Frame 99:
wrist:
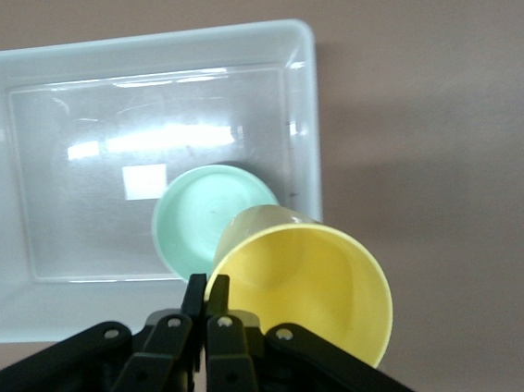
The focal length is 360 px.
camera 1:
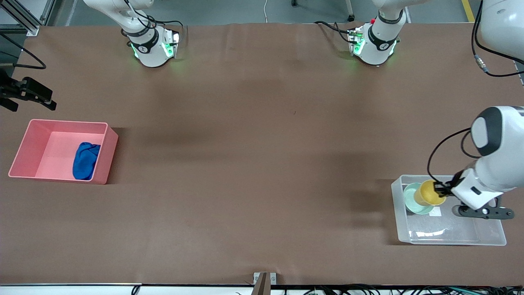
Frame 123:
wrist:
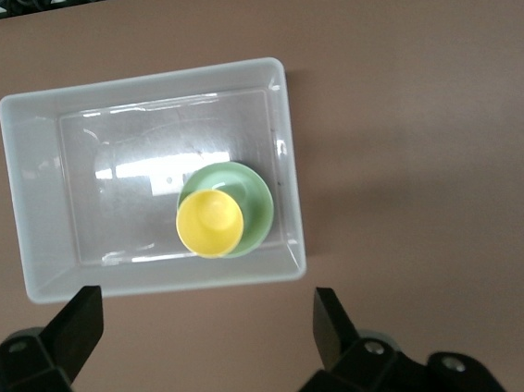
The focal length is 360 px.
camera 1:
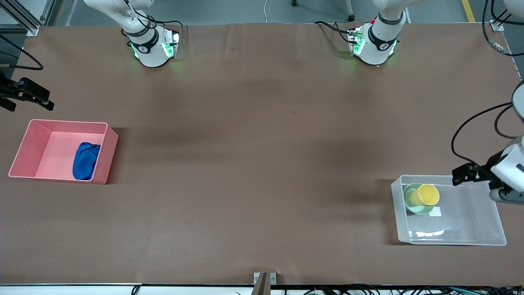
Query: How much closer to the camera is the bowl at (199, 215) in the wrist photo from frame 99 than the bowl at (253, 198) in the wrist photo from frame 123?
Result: 2.9 inches.
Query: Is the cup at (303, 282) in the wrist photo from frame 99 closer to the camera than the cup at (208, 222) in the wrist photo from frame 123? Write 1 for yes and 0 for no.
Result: 1
